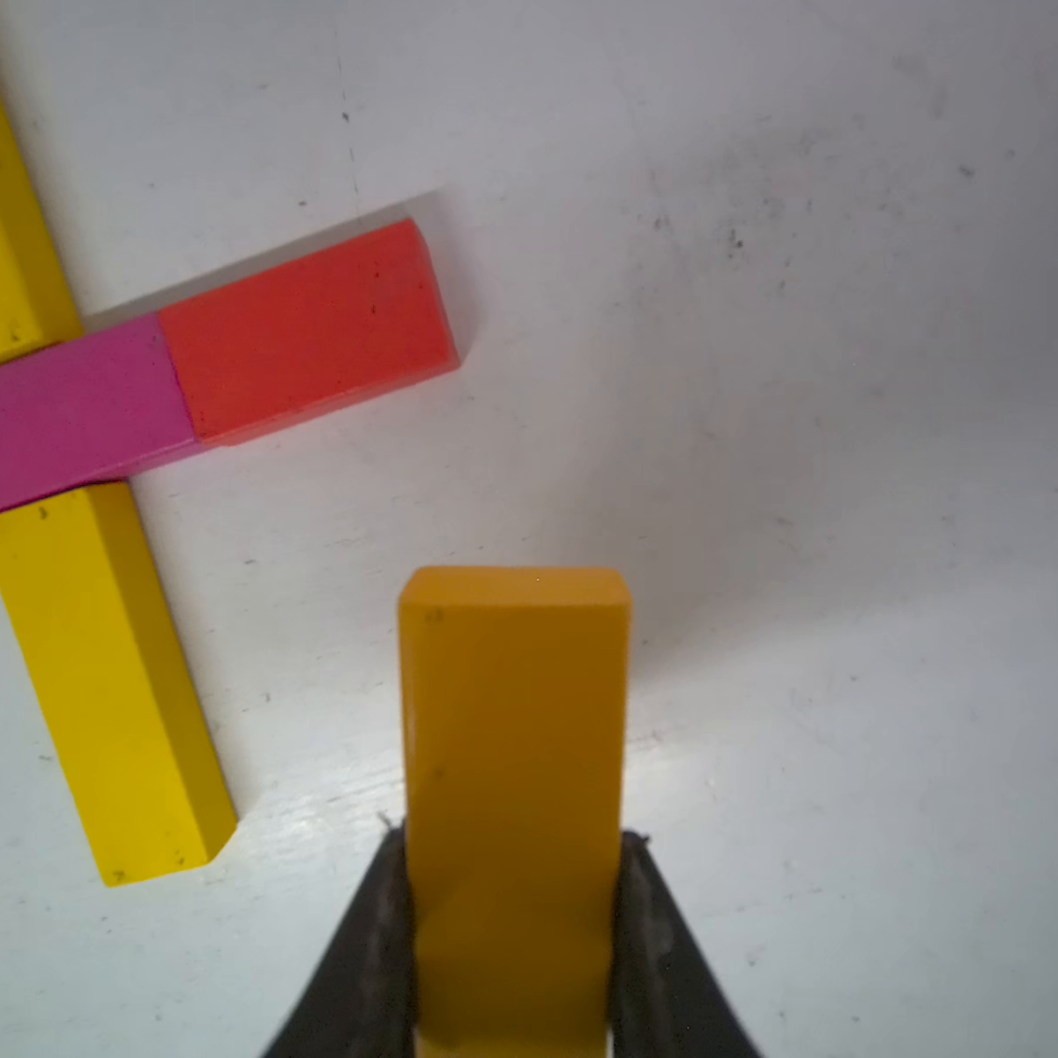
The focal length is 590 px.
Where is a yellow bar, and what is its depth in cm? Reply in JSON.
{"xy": [65, 548], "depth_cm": 13.9}
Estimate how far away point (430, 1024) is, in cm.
8.0
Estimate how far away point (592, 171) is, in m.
0.138
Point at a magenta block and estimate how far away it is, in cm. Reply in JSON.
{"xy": [71, 416], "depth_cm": 13.5}
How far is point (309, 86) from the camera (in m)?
0.138
